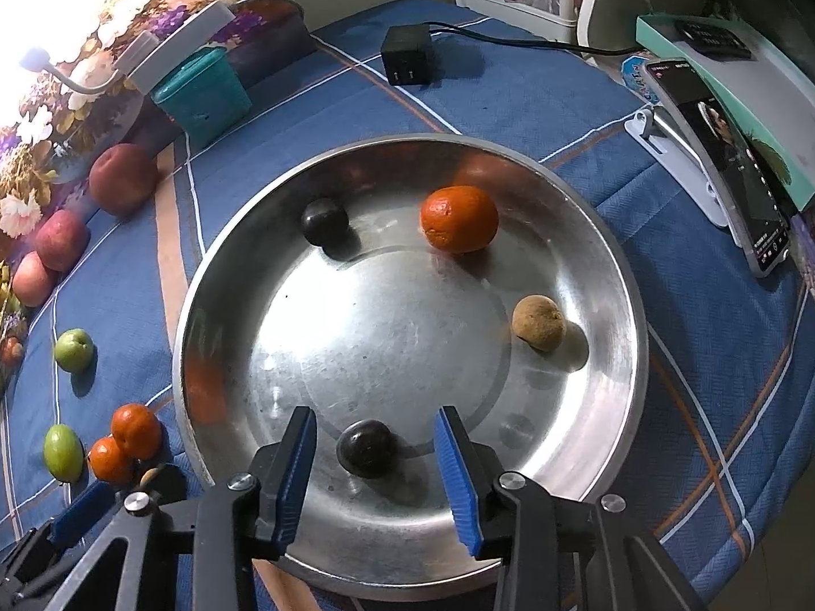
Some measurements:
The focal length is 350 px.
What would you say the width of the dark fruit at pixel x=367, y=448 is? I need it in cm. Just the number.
2.7

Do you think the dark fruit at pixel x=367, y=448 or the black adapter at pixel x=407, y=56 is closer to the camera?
dark fruit

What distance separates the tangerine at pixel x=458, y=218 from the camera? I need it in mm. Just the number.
152

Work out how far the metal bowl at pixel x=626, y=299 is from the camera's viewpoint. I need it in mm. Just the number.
121

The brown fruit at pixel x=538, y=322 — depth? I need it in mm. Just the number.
138

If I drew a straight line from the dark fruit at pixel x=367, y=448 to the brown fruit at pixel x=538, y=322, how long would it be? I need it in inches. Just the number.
3.6

